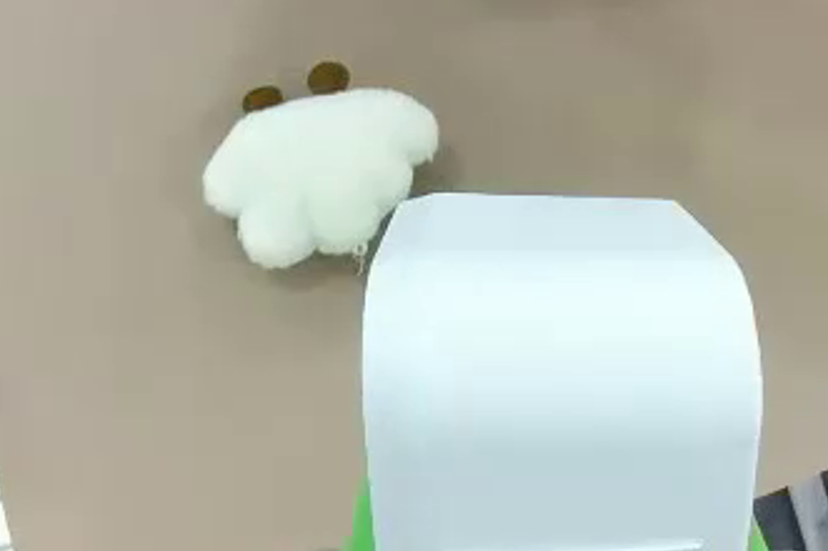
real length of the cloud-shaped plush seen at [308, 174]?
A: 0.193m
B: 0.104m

B

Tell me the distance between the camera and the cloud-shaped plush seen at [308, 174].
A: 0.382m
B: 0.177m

A

